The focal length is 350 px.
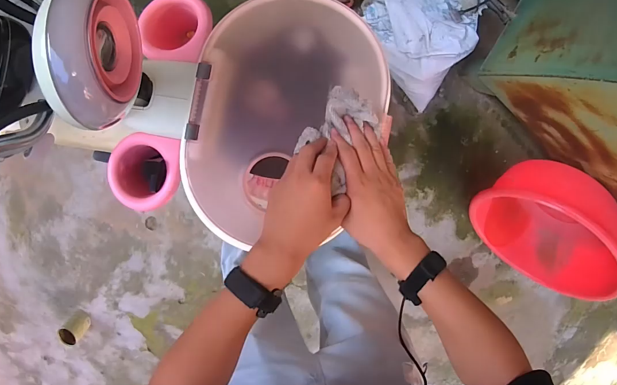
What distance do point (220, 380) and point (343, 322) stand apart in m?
0.366

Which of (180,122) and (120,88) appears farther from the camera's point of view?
(180,122)

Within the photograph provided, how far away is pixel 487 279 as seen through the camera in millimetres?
1363

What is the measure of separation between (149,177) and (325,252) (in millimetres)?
590

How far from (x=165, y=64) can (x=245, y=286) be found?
331 mm

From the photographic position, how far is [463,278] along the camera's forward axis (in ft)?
4.433

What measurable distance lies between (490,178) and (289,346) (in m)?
1.032

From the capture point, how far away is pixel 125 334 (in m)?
1.288

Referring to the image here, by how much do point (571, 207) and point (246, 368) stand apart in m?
0.837

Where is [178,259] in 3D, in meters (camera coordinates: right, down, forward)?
(-0.478, 0.245, 1.229)

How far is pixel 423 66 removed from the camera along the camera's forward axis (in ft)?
3.061

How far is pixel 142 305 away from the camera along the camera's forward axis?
1266 millimetres

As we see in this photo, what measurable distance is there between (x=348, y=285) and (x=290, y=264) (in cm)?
40.4

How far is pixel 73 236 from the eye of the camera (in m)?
1.178

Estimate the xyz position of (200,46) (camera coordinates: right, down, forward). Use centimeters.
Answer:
(-15.0, -21.4, 46.2)

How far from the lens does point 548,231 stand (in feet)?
3.832

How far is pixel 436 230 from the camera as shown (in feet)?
4.173

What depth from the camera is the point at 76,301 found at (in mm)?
1253

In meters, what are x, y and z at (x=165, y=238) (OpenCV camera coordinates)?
(-0.521, 0.163, 1.209)

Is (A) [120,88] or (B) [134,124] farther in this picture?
(B) [134,124]
